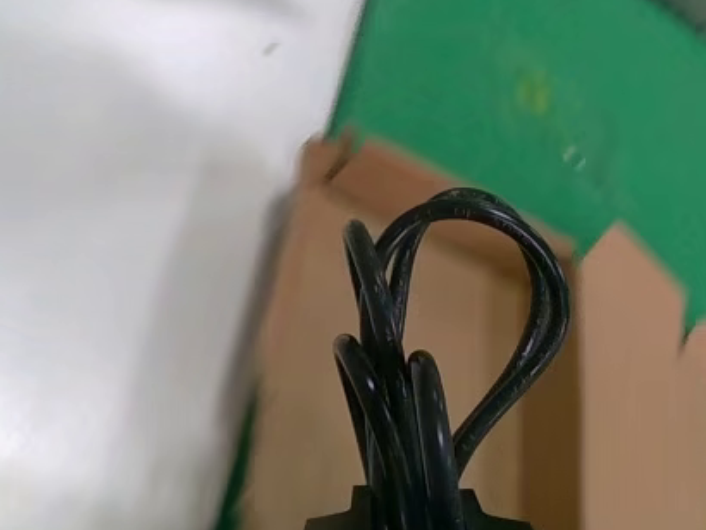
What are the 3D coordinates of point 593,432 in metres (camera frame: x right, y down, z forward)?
(0.147, 0.103, 0.407)

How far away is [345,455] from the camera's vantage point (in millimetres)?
371

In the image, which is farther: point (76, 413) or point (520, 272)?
point (520, 272)

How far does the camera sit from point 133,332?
1.147ft

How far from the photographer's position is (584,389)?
0.415 m

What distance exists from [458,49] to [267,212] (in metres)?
0.271

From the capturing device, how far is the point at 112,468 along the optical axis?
0.318 meters

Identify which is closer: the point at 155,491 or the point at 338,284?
the point at 155,491

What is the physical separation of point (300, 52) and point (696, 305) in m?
0.416

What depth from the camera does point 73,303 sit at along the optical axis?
34.1cm

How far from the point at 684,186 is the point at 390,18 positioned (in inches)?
14.14

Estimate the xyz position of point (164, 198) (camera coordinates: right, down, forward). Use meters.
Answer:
(-0.108, -0.038, 0.391)

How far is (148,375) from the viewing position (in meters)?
0.344

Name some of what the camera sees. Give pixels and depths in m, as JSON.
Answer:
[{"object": "empty box floor", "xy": [500, 467], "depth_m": 0.420}]

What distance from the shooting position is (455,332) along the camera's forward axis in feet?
1.470

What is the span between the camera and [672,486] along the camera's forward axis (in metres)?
0.467

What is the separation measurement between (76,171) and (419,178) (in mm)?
198

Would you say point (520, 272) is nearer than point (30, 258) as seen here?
No
